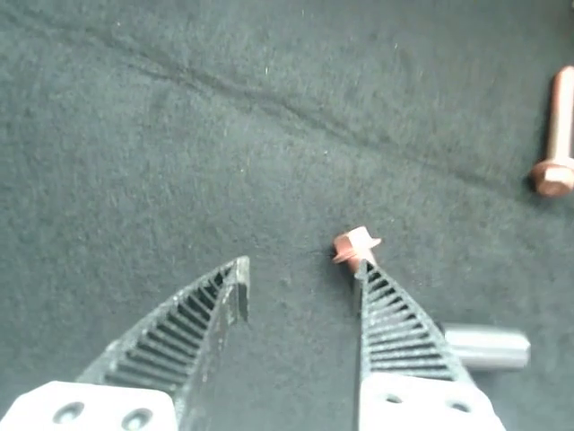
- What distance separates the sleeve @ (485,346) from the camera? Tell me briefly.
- Roughly 15.7 cm from the viewpoint.
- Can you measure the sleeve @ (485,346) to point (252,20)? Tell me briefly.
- Approximately 18.2 cm.
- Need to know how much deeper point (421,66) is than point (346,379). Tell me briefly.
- Just about 5.5 cm.
